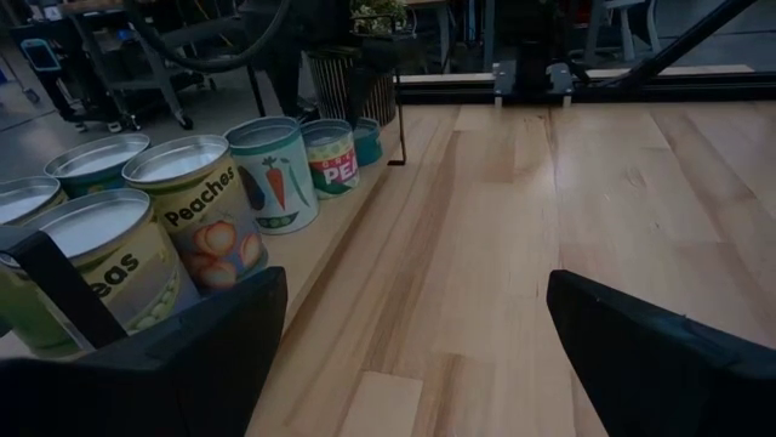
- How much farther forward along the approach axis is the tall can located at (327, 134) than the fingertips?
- The fingertips would draw even with the tall can located at (327, 134) after a forward move of 29.4 centimetres.
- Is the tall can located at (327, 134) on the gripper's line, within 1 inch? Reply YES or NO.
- NO
